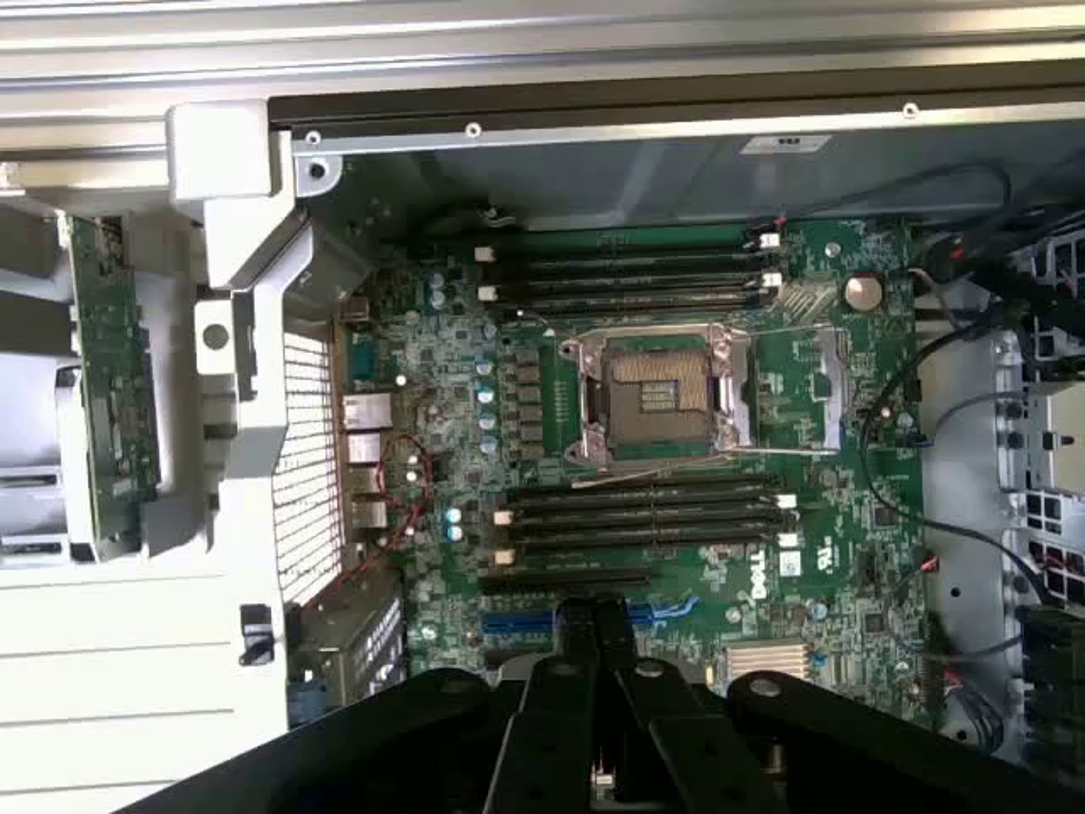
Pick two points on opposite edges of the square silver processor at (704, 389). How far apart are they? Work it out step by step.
Real span ≈ 6.9 cm
Opposite edges: (700, 324), (708, 453)
Apparent span = √((708 − 700)² + (453 − 324)²) = 129 px
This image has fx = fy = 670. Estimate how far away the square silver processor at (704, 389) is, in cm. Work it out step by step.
Depth = focal length × real span / apparent span = 670 × 6.9 / 129 = 35.8 cm
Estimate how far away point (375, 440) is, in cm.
33.2
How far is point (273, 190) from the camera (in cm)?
20.9
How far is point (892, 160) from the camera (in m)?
0.267
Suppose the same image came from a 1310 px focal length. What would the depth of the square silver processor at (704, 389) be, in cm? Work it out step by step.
Depth = focal length × real span / apparent span = 1310 × 6.9 / 129 = 70.1 cm
